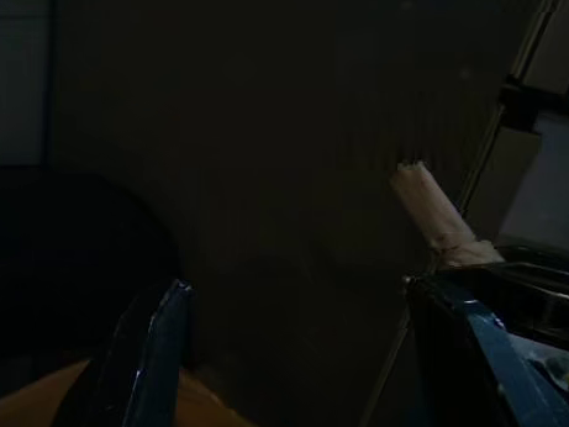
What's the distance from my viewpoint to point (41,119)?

Close to 55.7 cm.

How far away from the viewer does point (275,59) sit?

Its depth is about 53.5 cm.

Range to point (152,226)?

That's 52.5 cm.

